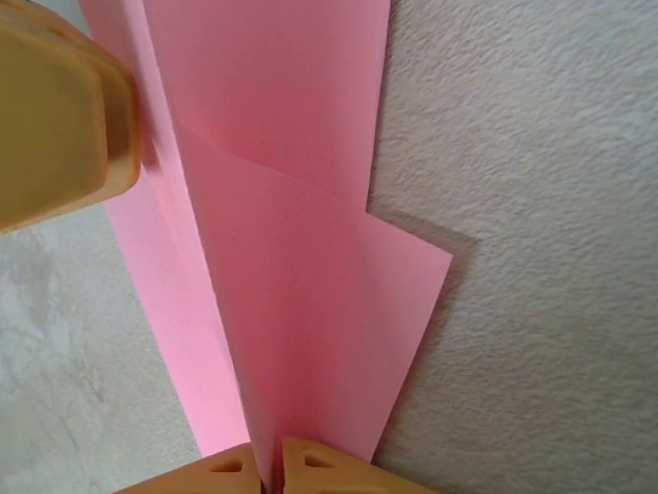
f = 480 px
Fingers up or down in cam image for the pink pointed paper plane near <288, 302>:
Up.
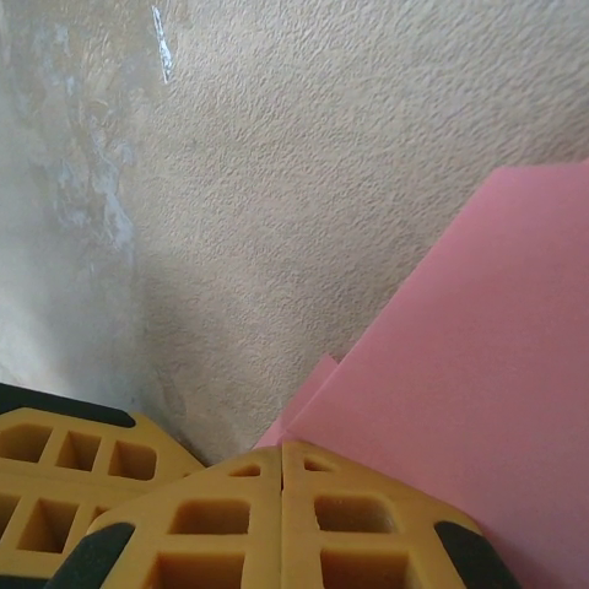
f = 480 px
Fingers up or down in cam image for the doubled pink paper near <511, 385>:
Up.
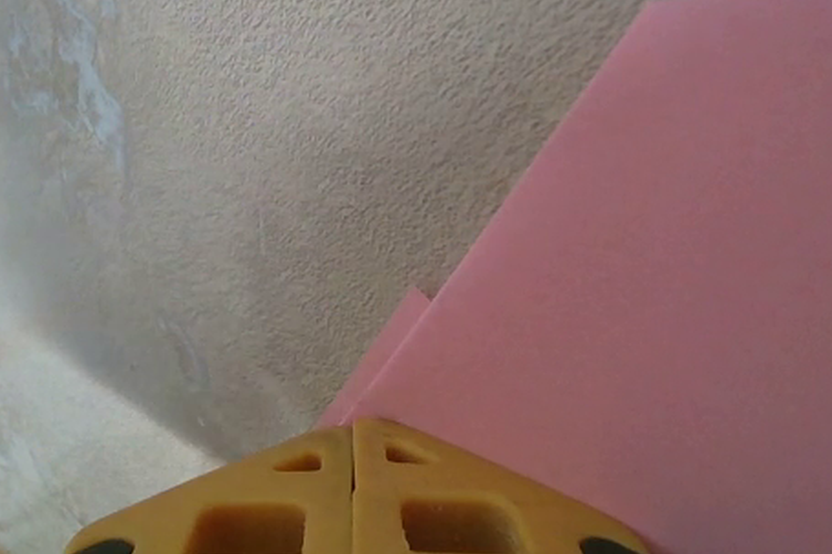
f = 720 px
Fingers up or down in cam image for the doubled pink paper near <690, 328>:
Up.
